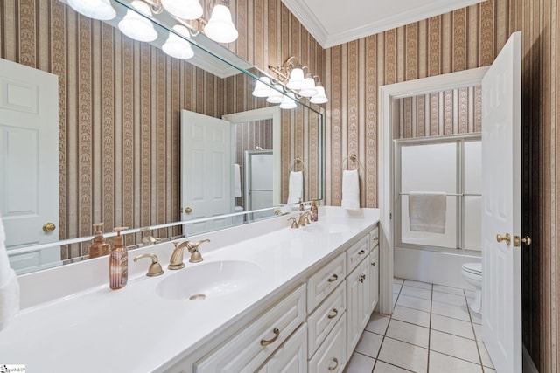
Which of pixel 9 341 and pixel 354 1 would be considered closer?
pixel 9 341

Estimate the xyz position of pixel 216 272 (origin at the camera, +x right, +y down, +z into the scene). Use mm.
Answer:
(-276, 373, 1106)

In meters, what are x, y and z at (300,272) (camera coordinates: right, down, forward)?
(0.08, 0.32, 0.96)

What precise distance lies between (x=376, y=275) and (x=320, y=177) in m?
1.00

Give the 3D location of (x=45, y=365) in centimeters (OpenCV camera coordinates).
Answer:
(-44, 34, 48)

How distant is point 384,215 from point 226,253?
5.08ft

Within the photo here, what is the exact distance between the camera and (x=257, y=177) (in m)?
1.69

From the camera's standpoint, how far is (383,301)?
7.33ft

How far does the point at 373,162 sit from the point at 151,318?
6.83ft

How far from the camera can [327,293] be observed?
4.00 ft

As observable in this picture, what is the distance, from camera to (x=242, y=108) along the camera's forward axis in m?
1.52

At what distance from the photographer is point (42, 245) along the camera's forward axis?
2.50 ft

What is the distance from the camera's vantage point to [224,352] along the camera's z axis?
641 mm

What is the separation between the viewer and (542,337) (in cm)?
134

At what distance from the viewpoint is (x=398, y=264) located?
302cm

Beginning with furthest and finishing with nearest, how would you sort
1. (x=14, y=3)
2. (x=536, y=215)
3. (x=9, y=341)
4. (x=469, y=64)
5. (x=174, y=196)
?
(x=469, y=64) → (x=536, y=215) → (x=174, y=196) → (x=14, y=3) → (x=9, y=341)

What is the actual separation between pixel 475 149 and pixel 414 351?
2.22 metres

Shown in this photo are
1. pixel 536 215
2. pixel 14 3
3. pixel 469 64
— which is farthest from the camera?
pixel 469 64

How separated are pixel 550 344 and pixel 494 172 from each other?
92 cm

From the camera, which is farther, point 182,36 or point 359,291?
point 359,291

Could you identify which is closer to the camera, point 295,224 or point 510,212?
point 510,212

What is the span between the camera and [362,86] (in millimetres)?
2346

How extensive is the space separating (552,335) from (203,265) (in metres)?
1.71
